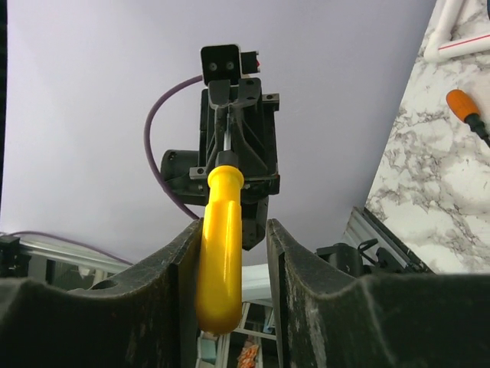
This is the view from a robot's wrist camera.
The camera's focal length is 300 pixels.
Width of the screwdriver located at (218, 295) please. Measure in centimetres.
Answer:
1.6 cm.
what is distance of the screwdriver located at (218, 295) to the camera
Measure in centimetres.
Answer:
10.1 cm.
